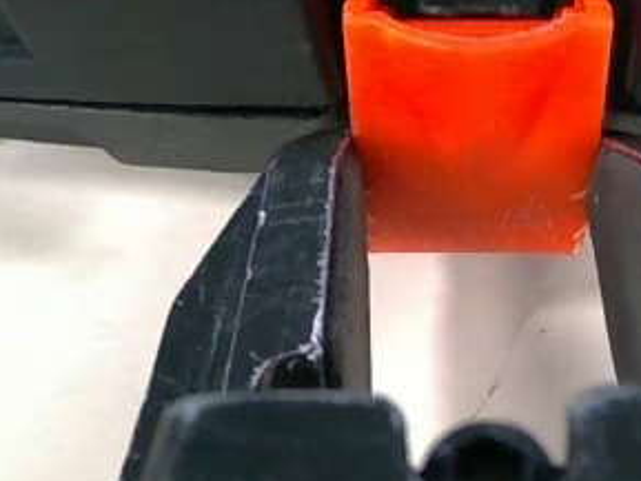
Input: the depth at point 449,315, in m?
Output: 0.120
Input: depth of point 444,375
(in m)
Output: 0.118
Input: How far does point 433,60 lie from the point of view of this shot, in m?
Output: 0.089
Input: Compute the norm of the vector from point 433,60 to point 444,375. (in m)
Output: 0.047
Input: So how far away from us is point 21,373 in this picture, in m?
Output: 0.134
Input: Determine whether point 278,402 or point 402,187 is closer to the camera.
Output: point 278,402
